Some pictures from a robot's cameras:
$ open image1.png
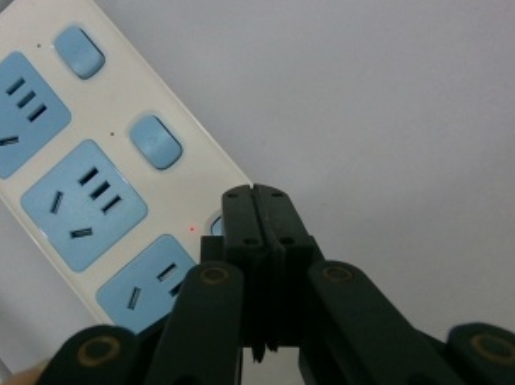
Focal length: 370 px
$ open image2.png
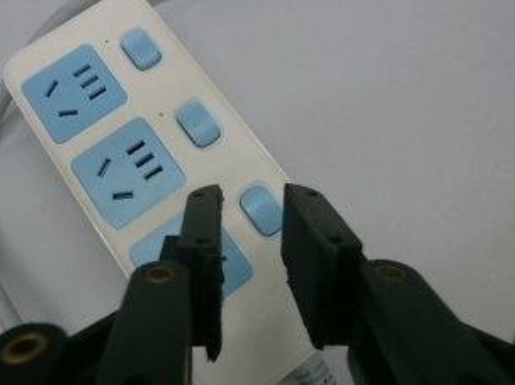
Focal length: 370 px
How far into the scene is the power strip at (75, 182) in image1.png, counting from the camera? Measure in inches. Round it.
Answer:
5
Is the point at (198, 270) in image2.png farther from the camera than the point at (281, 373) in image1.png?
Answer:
nope
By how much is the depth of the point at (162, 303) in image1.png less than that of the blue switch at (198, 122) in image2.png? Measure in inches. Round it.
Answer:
1
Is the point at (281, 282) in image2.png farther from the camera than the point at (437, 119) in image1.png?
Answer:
nope
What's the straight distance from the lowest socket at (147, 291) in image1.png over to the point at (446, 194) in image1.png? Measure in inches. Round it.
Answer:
5
